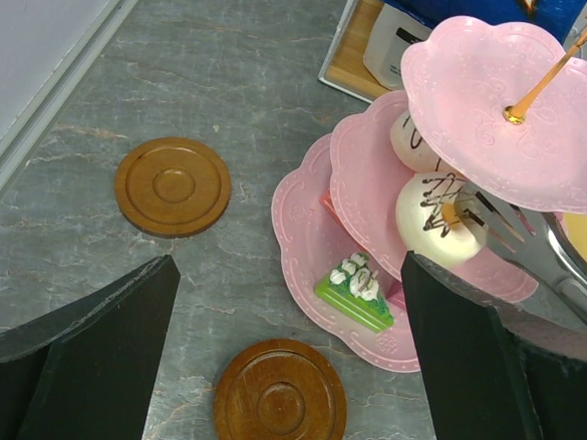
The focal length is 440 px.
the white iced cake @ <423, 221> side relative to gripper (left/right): right
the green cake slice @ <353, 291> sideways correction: right 5.4 cm
